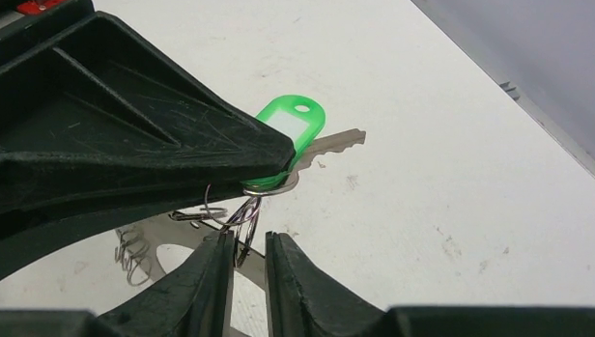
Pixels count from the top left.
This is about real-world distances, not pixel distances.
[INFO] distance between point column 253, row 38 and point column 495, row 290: 43.9 cm
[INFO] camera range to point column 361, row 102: 54.7 cm
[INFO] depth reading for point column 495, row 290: 40.9 cm
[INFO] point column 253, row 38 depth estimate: 60.7 cm
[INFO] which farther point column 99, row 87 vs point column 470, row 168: point column 470, row 168
